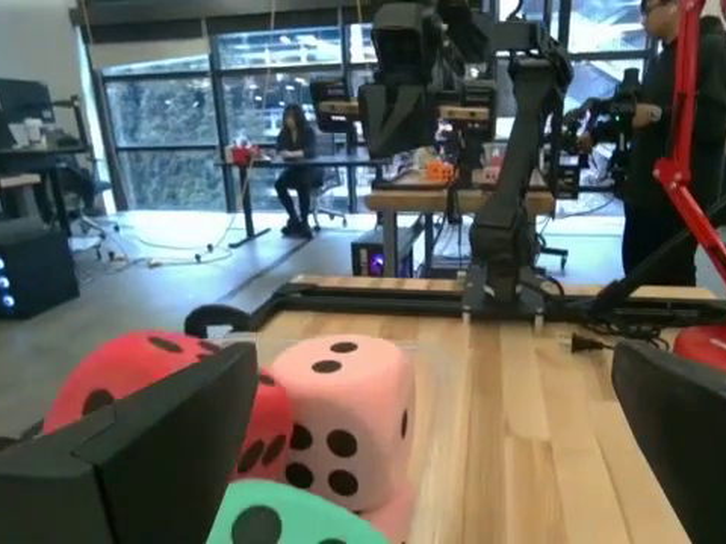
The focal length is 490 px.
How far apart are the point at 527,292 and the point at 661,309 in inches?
7.80

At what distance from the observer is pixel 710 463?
0.076 meters

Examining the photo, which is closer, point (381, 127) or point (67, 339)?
point (381, 127)

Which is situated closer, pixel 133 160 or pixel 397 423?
pixel 397 423

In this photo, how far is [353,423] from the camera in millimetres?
259

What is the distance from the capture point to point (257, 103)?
5083 mm

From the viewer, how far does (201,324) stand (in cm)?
73.6

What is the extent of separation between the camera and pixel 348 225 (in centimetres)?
506.4

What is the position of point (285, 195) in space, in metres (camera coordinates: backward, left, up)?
(-4.781, 0.739, 0.733)

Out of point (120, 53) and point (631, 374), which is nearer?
point (631, 374)

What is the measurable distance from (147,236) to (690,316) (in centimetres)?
514.7

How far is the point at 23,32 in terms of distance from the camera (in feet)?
15.277

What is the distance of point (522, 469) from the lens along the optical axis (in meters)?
0.425

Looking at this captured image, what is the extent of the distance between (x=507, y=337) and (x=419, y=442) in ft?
0.878

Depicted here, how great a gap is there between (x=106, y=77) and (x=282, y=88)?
6.281 ft

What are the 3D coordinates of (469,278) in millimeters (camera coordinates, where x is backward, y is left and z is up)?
(-850, -188, -12)

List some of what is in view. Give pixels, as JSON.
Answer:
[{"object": "person", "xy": [708, 118]}]

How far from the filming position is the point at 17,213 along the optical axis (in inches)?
146.06
